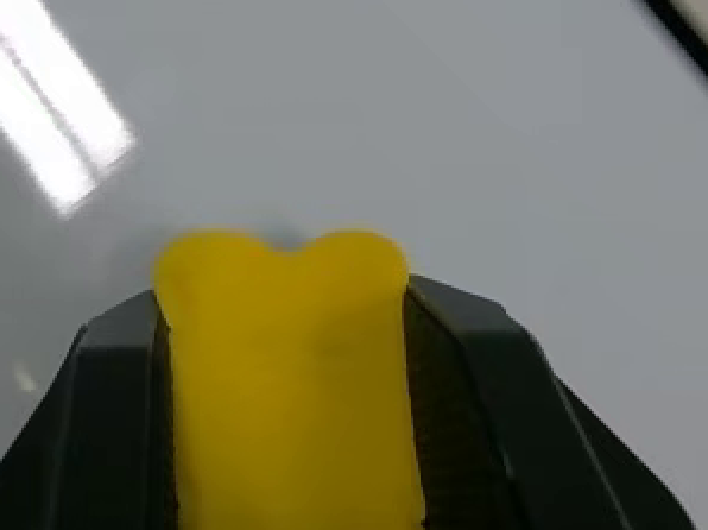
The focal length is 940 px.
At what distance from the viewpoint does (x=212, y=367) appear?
3.49 inches

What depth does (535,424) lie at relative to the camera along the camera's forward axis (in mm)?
75

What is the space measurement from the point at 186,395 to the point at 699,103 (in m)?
0.085

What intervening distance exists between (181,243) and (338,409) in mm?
24

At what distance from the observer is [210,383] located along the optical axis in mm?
88

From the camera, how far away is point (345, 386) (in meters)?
0.092

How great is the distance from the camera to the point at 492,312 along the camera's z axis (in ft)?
0.304

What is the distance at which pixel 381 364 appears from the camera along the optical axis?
94 mm

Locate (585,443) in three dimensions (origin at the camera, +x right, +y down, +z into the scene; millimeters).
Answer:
(17, 13, 75)

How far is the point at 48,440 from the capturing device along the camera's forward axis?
69mm

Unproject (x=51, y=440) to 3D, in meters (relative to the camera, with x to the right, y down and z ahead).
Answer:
(-0.023, 0.013, 0.069)

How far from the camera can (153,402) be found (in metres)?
0.076

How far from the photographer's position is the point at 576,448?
74mm

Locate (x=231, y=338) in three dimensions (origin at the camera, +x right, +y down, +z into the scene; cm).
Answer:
(-1.2, 0.7, 9.1)

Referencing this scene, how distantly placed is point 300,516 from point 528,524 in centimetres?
2.3
